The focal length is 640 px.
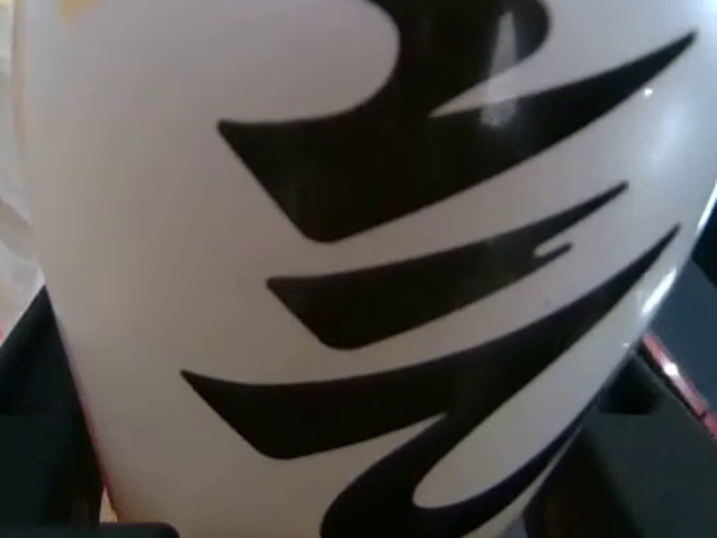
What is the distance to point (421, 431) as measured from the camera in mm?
66

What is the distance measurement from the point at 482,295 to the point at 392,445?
0.061 feet

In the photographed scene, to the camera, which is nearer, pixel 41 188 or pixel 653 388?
pixel 41 188

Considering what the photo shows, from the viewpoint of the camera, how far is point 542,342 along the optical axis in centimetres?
6.4

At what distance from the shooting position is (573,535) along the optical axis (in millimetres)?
82

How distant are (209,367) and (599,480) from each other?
46mm

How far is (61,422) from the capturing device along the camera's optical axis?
7.4 centimetres

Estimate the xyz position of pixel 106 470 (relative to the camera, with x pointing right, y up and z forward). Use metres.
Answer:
(-0.032, -0.026, 0.079)

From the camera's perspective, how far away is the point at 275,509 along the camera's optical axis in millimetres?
71

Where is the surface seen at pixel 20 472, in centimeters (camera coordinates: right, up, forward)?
(-3.8, -2.3, 6.7)

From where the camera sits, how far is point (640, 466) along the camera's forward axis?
78 millimetres

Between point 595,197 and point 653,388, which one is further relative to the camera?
point 653,388

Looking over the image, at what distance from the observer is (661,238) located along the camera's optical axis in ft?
0.21

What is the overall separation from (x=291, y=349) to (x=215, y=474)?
0.02 m

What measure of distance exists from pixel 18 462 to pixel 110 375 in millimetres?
17

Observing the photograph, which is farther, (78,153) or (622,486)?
(622,486)

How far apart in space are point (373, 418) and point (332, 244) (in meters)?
0.02

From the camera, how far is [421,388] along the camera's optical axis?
0.207 feet

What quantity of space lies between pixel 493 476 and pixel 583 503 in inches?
0.54

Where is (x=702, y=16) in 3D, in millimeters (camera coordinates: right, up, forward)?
(27, 20, 55)

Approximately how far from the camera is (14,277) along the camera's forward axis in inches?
15.71
